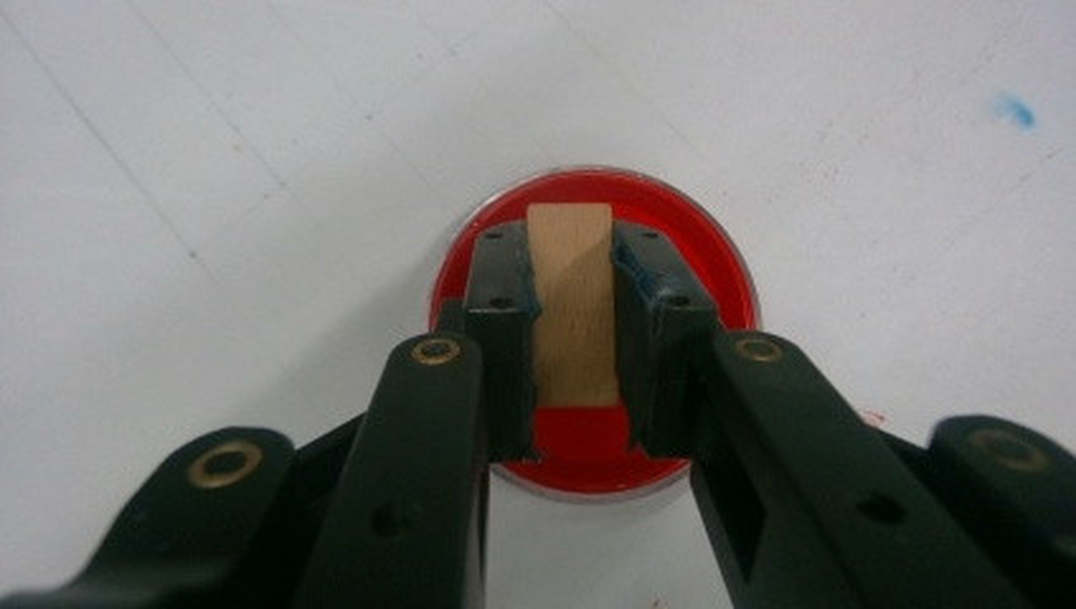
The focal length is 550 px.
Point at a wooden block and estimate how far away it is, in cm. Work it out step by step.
Position in the image: (569, 229)
Endpoints: (568, 205), (577, 405)
Span in pixels = sqrt((577 - 568)^2 + (405 - 205)^2) = 200 px
True span: about 3.7 cm
Distance = focal length * true span / span in pixels = 550 * 3.7 / 200 = 10.2 cm
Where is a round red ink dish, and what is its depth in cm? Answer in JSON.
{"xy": [587, 470], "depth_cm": 12.4}
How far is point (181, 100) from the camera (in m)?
0.155
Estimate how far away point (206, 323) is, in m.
0.144
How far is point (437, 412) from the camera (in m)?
0.065
